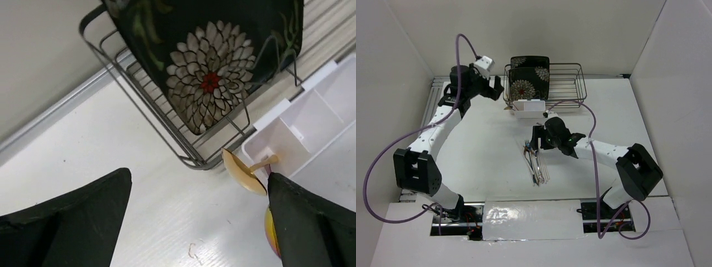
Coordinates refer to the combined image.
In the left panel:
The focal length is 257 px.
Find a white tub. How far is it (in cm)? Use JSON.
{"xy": [323, 111], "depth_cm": 24.6}
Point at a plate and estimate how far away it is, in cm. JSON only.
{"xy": [208, 61], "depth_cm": 28.7}
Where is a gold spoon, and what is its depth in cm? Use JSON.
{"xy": [242, 174], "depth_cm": 15.9}
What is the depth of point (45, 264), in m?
0.07
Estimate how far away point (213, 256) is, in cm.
34.2
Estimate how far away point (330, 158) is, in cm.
36.1
